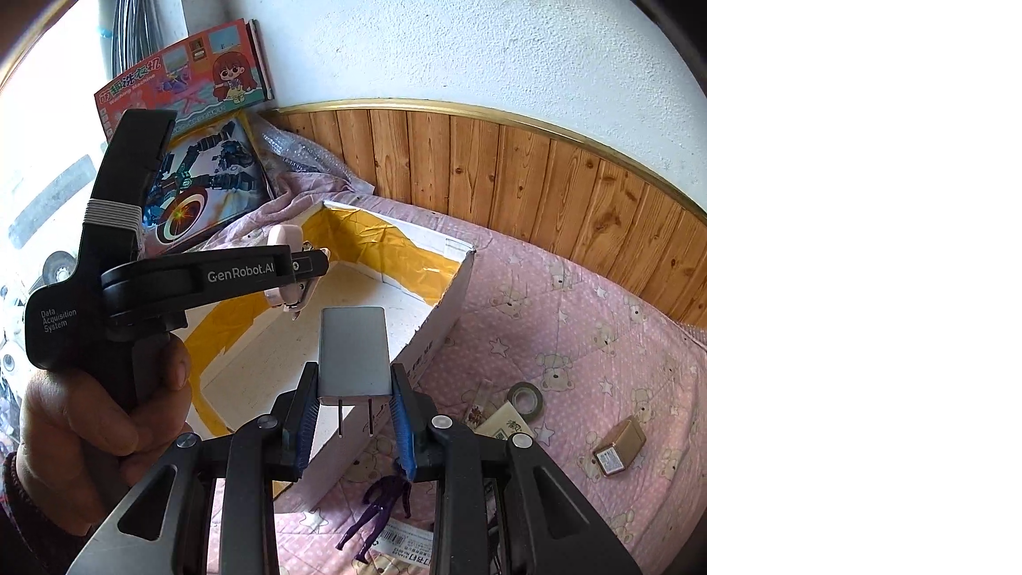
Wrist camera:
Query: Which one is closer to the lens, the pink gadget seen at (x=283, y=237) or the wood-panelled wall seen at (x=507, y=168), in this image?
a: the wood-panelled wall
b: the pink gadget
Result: b
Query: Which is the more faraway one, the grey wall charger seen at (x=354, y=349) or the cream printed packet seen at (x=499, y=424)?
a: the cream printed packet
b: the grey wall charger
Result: a
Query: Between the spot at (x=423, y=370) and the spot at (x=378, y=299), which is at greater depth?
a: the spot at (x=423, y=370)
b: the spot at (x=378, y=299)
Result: b
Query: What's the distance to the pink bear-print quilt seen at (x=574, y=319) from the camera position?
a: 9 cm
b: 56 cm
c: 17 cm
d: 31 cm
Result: d
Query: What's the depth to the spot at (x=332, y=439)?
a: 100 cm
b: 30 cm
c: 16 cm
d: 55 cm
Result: c
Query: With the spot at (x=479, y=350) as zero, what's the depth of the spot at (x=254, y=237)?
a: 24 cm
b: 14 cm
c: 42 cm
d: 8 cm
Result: a
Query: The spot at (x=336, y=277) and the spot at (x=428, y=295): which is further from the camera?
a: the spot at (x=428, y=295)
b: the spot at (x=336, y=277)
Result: b
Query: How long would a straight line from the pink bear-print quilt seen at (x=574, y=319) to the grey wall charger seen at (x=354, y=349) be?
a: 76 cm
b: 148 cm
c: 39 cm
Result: c
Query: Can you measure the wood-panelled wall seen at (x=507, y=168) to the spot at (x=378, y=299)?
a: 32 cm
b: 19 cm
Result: a
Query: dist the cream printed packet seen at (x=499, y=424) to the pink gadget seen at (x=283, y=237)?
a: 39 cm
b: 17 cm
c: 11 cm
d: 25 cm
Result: d
